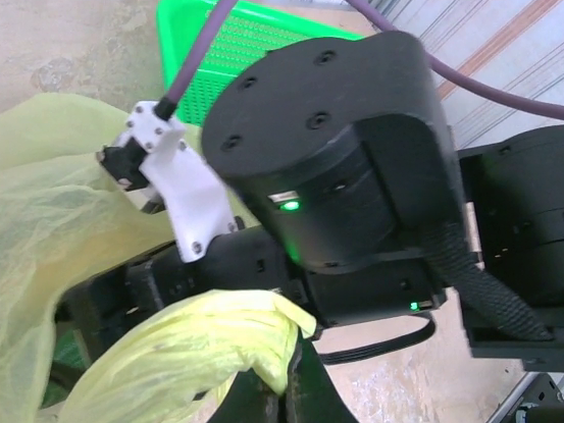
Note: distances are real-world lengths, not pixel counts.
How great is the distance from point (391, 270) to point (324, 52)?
3.33 inches

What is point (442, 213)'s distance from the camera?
12.4cm

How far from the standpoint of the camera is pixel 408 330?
1.640 ft

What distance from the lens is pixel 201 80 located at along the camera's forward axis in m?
0.520

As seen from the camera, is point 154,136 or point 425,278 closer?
point 425,278

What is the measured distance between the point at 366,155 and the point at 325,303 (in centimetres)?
8.1

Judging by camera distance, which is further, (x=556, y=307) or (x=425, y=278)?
(x=425, y=278)

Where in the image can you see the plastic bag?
(13, 225)

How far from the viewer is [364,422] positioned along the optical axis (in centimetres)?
41.8

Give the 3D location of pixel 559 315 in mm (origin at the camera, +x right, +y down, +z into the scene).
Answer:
(89, 33, 128)

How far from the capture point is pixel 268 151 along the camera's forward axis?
108 millimetres

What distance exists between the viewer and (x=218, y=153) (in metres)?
0.118

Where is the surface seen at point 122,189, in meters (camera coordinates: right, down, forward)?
(-0.079, -0.011, 0.195)

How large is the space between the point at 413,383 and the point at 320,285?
14.64 inches

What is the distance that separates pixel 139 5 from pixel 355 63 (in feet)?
1.739

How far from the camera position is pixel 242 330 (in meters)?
0.086

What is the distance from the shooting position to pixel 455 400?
488mm
